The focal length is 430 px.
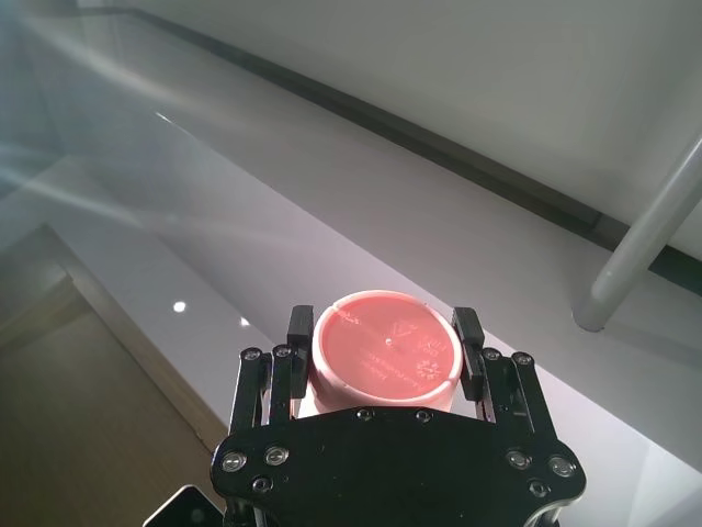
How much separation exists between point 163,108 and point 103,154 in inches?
21.40

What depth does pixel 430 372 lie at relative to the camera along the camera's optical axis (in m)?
0.144

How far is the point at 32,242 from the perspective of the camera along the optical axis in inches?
58.92

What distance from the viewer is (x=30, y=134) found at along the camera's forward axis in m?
1.659

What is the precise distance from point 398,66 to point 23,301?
1295 mm

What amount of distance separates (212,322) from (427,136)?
806 mm

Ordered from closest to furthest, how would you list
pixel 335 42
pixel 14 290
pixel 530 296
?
pixel 530 296 → pixel 335 42 → pixel 14 290

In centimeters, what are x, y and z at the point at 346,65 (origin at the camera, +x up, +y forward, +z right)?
(50.7, 107.5, -1.9)

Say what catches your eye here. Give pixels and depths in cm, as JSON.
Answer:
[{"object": "cup", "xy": [387, 354], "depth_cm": 14.9}]

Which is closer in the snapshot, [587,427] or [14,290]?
[587,427]

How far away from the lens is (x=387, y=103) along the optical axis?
1041 mm

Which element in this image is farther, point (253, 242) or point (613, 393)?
point (253, 242)

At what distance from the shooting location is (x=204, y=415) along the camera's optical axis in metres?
1.091

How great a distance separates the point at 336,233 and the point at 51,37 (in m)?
1.314

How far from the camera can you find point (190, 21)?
1.445 m

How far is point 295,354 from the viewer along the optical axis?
0.155m

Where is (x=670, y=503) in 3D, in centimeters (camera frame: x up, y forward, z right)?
(-30.8, 56.2, 41.6)

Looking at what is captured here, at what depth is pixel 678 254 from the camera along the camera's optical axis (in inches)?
30.75
